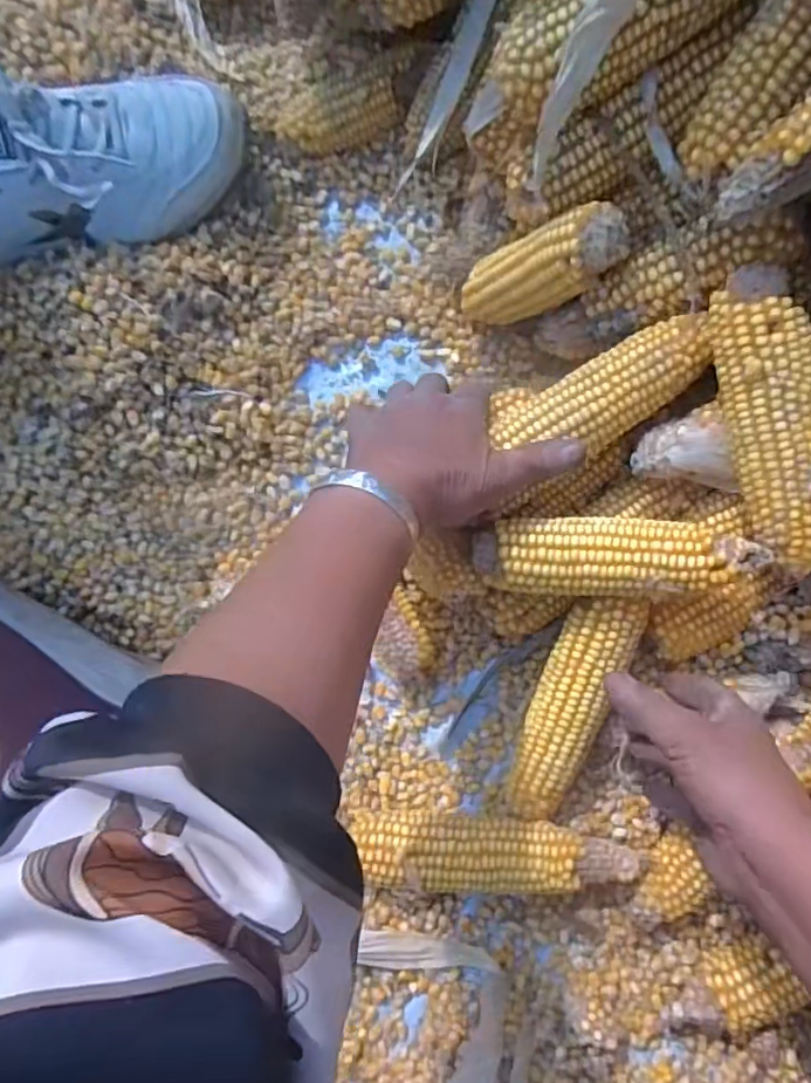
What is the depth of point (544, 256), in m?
0.406
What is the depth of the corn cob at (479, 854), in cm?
45.4
